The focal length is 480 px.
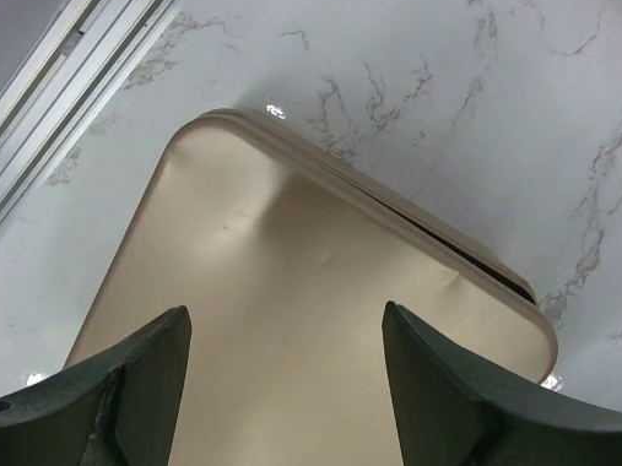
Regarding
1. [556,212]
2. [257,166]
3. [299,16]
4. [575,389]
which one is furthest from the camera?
[575,389]

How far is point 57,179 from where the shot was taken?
0.886ft

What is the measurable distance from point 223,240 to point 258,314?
0.037m

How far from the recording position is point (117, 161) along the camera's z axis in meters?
0.264

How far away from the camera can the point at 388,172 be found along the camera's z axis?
0.264 m

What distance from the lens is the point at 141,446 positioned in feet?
0.324

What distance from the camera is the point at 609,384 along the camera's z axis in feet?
0.959

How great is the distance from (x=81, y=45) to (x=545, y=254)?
302mm

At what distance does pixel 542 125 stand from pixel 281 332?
0.565ft

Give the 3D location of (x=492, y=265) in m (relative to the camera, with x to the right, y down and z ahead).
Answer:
(0.081, 0.015, 0.218)

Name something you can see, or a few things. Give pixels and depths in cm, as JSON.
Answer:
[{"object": "lid", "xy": [307, 331], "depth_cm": 21.4}]

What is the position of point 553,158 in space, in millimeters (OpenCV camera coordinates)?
(128, -39, 261)

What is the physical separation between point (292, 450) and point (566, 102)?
0.224 meters

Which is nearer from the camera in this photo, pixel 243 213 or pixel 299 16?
pixel 243 213

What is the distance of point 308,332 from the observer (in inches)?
8.43

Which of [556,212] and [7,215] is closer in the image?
[556,212]

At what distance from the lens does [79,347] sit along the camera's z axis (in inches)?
8.70

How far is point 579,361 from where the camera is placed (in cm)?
28.9
